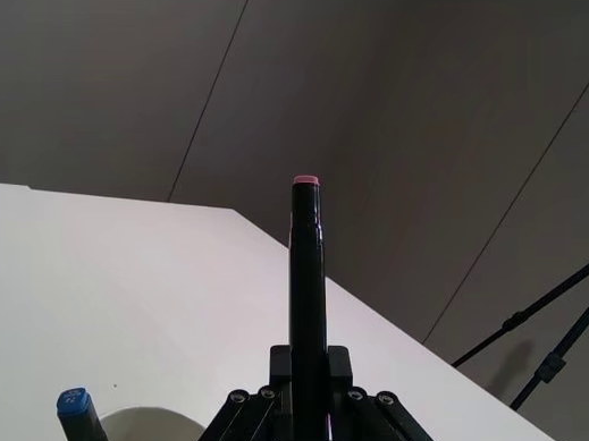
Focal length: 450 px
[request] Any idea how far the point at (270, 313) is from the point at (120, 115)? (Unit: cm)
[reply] ~110 centimetres
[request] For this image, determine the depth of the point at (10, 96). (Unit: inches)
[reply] Close to 49 inches.
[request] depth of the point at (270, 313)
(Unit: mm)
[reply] I'd say 792 millimetres.
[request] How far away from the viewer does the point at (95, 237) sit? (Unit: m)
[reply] About 0.76 metres.
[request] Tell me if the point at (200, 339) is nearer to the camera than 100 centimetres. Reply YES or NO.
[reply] YES.
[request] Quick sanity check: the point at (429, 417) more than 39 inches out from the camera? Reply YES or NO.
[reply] NO.
